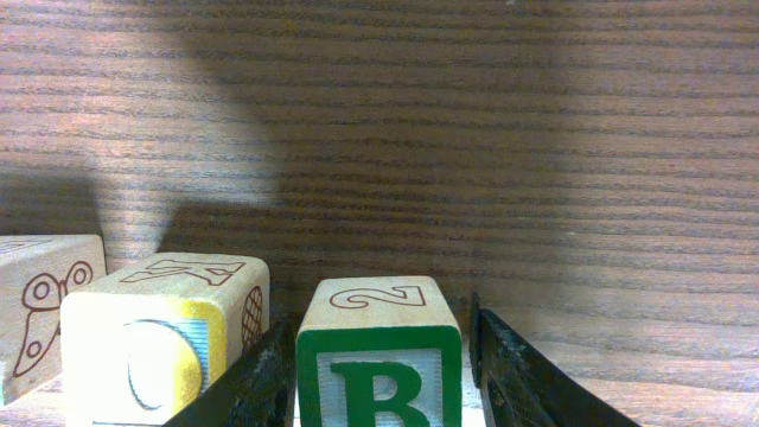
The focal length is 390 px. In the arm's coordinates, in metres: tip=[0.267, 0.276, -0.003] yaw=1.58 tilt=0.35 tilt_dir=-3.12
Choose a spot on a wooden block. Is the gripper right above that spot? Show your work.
Wooden block: pixel (51, 265)
Spot straight below the gripper: (375, 353)
Error right in the picture ≈ -0.069 m
Error up in the picture ≈ 0.024 m
Picture right, in the arm's axes = (cos(yaw), sin(yaw)) = (cos(1.58), sin(1.58)) = (-0.009, 1.000)
Picture up, in the arm's axes = (-sin(yaw), cos(yaw)) = (-1.000, -0.009)
Move = error right × picture right + error up × picture up = -0.069 × (-0.009, 1.000) + 0.024 × (-1.000, -0.009) = (-0.023, -0.069) m
New position = tip + move = (0.267, 0.276) + (-0.023, -0.069) = (0.244, 0.207) m
Length of the move = √((-0.023)² + (-0.069)²) = 0.073 m
Lined up (within 0.02 m)? 0.073 ≥ 0.02, so no
